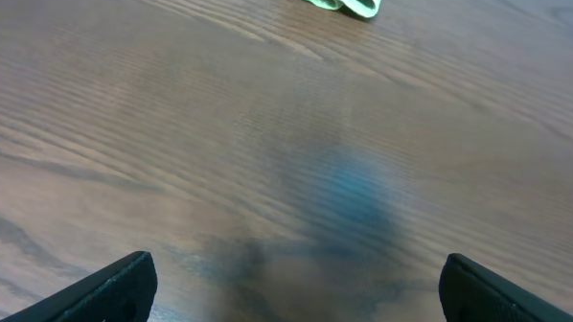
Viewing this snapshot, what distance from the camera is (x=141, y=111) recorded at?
9.92 inches

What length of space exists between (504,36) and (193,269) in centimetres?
44.5

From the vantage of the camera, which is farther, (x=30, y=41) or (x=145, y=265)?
(x=30, y=41)

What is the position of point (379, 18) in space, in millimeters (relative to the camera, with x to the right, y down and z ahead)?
(110, -168, 362)

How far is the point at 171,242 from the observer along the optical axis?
0.21m

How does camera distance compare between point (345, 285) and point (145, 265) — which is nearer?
point (145, 265)

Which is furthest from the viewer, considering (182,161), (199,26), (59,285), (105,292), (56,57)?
(199,26)

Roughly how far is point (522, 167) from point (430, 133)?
3.59 inches

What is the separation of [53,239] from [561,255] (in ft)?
1.21

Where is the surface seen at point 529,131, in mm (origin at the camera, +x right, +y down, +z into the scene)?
(245, -30, 304)

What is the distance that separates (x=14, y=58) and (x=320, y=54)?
0.872 ft

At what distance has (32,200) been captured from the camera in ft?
0.68

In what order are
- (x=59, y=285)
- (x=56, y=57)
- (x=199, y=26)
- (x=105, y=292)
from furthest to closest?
(x=199, y=26) → (x=56, y=57) → (x=59, y=285) → (x=105, y=292)

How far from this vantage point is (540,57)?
1.219 ft

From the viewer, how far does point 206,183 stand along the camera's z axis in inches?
9.03

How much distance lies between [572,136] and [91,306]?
0.42m

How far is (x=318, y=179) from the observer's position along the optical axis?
0.24 metres

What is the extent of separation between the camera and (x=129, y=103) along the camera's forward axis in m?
0.25

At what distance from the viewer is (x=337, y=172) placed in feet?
0.82

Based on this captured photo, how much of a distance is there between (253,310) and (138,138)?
151 millimetres

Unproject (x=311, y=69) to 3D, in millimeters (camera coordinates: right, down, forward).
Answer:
(25, -89, 303)

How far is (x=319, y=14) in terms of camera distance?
1.139ft

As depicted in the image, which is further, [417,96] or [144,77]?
[417,96]
